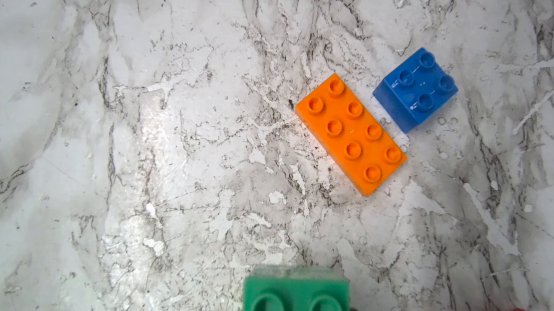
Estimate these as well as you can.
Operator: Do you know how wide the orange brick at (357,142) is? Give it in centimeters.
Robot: About 3.1 centimeters
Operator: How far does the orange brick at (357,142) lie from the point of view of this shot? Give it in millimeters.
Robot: About 151 millimeters
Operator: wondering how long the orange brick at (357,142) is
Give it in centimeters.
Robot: About 5.9 centimeters
